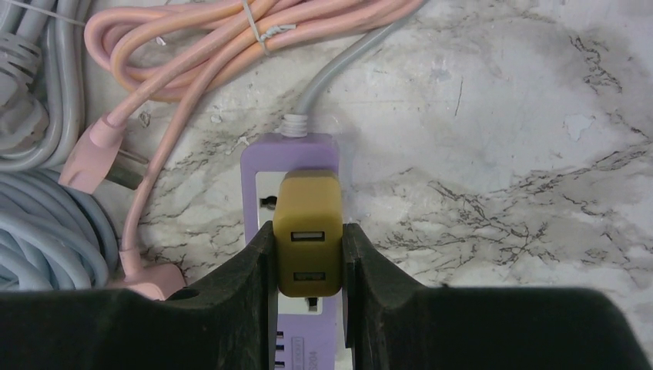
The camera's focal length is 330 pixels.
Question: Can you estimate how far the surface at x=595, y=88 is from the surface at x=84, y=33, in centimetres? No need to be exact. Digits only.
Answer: 27

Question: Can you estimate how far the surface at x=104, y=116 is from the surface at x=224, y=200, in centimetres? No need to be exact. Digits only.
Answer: 8

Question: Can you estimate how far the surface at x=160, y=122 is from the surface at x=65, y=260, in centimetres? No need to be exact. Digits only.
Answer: 9

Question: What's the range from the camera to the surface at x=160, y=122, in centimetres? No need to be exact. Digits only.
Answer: 19

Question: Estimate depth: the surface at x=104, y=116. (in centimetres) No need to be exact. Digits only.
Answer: 16

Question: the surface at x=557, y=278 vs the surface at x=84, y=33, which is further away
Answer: surface at x=557, y=278

